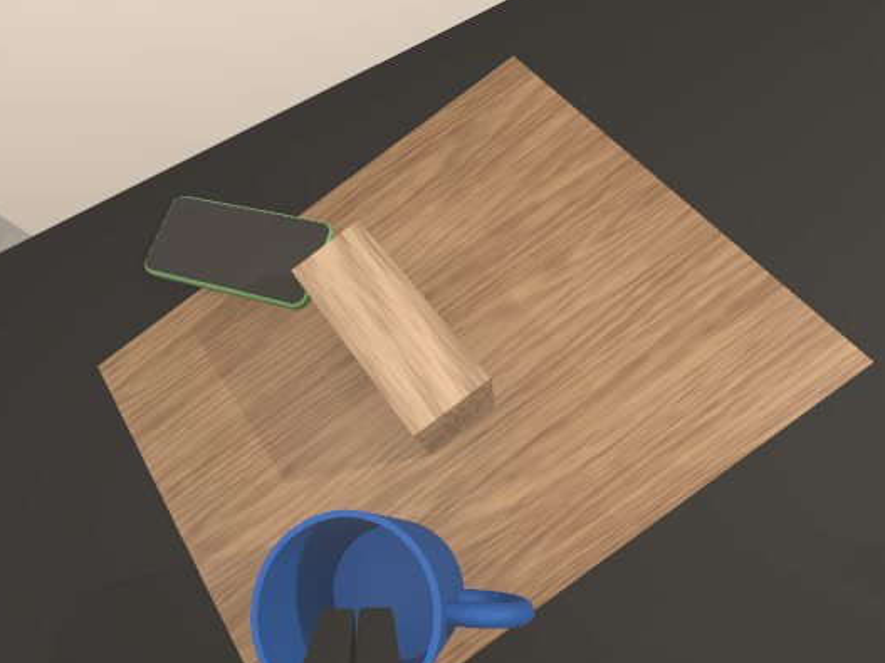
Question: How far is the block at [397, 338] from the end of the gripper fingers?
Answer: 7.2 in

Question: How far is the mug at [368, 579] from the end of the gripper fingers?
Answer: 7.7 in

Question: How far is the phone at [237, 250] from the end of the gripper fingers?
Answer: 13.0 in

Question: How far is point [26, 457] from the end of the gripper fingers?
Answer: 14.9 in

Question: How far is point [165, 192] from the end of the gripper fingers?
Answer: 16.6 in

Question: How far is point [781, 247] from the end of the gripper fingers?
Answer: 13.4 in

